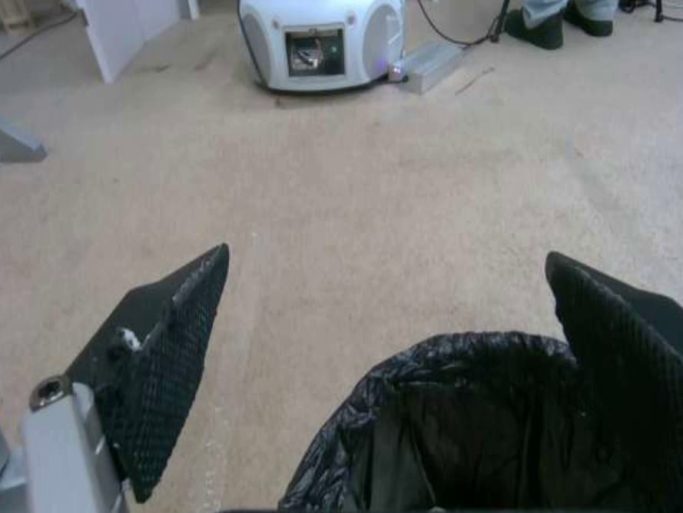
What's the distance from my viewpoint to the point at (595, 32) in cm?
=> 127.6 cm
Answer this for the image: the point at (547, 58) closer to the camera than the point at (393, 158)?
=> No
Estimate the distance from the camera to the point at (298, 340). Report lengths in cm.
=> 58.2 cm
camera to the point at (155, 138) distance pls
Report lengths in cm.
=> 106.0 cm
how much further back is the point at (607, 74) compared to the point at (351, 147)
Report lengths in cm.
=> 14.9 cm
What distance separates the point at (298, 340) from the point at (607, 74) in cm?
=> 109.2 cm
